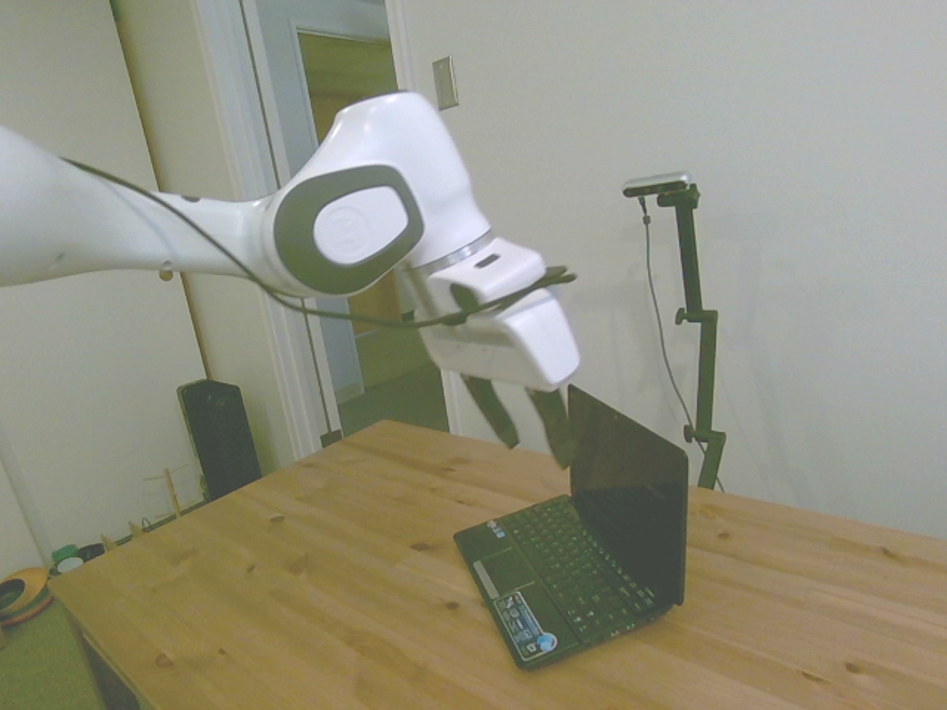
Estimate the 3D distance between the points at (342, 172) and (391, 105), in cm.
6.8
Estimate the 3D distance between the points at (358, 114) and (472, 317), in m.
0.171
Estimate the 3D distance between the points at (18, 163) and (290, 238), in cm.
15.2
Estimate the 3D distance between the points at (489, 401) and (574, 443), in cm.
10.0
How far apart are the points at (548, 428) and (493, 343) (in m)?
0.088
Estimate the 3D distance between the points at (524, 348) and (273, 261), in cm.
19.7
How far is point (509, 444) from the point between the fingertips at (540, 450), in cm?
4.1
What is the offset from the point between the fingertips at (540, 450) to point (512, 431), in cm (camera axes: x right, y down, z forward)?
-2.5, -1.5, 3.0
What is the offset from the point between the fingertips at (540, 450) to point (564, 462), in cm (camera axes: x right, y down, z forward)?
1.5, 0.3, -4.7
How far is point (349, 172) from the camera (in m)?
0.396
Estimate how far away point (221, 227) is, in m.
0.474
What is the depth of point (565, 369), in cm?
43.7
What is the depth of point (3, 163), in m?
0.321
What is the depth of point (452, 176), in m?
0.441
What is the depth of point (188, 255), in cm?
46.2
